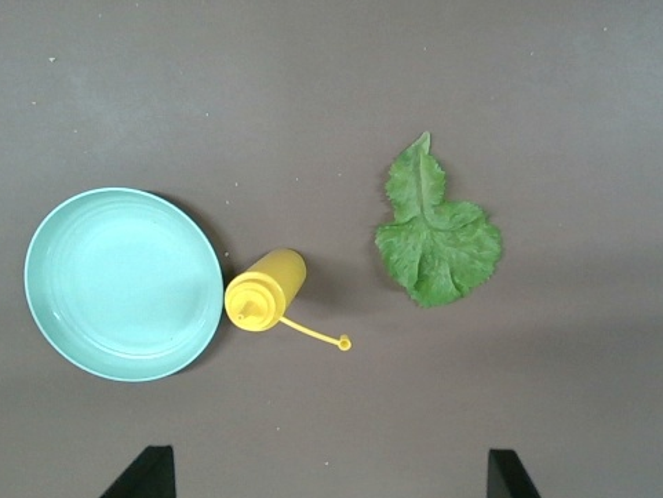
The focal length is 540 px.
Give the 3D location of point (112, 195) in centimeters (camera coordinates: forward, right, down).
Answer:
(53.7, -21.2, -5.2)

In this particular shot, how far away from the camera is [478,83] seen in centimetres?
51.3

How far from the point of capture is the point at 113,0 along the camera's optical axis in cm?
52.7

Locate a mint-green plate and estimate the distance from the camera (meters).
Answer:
(124, 283), 0.565 meters

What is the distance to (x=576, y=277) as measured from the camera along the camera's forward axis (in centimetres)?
53.5

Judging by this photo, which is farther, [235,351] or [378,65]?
[235,351]

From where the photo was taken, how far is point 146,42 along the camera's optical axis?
53.0cm

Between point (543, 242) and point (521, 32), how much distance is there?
0.674ft

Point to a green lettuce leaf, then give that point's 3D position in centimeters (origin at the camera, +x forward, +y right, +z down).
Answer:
(436,229), at (52.6, 10.5, -1.9)

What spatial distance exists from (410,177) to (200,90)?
221 millimetres

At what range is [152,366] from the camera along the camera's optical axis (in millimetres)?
565

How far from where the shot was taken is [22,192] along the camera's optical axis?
0.563 meters

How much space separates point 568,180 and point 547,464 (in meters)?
0.314

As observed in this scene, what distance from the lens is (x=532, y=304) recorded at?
0.543 meters

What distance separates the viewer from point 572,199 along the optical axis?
1.718 ft

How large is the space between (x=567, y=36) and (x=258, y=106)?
0.305 m

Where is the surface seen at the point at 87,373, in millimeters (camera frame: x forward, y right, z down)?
(591, -263, 135)

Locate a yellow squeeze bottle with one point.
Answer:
(265, 290)

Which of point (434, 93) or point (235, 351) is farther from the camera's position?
point (235, 351)
